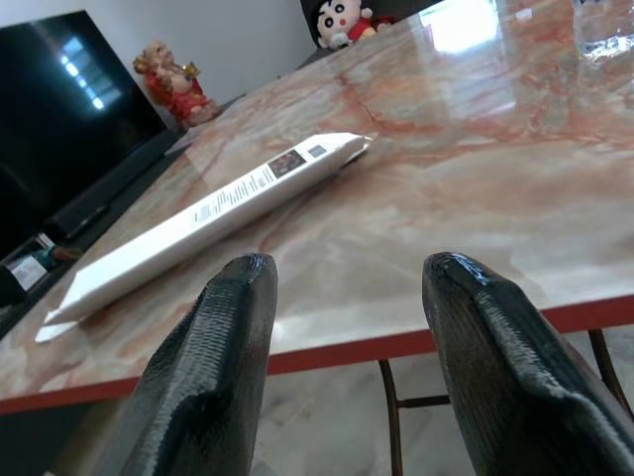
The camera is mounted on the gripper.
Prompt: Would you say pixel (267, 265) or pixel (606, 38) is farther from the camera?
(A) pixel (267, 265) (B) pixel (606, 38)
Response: B

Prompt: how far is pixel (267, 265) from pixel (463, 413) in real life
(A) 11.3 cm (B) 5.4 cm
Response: B

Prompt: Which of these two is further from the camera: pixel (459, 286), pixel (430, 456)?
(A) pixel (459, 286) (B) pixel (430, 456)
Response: B

